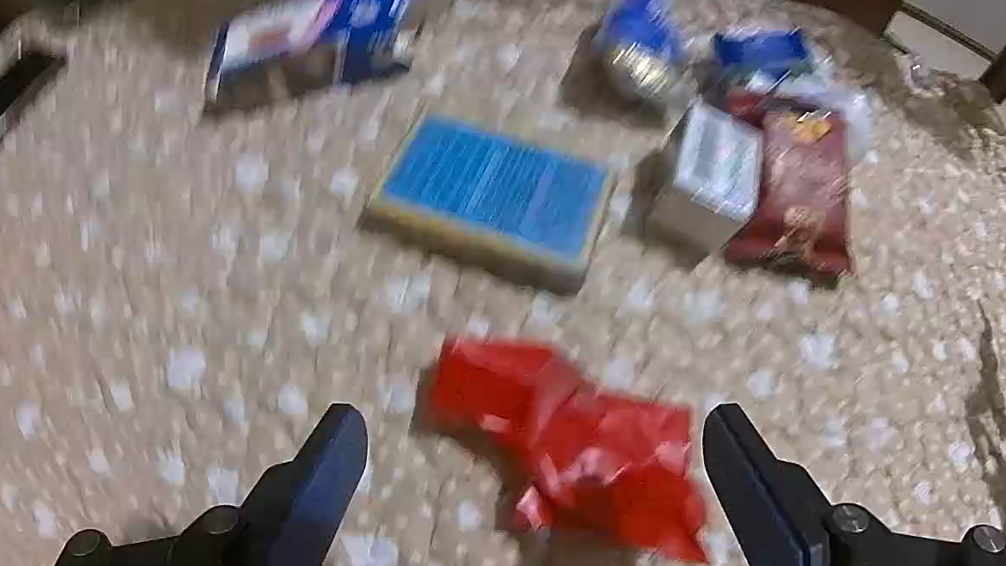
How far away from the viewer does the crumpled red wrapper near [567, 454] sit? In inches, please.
6.0
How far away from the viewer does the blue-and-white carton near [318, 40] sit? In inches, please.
8.7
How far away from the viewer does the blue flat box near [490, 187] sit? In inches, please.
7.7
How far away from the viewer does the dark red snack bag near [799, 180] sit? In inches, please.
8.2
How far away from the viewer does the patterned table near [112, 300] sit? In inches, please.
6.9
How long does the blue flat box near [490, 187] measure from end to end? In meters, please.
0.083
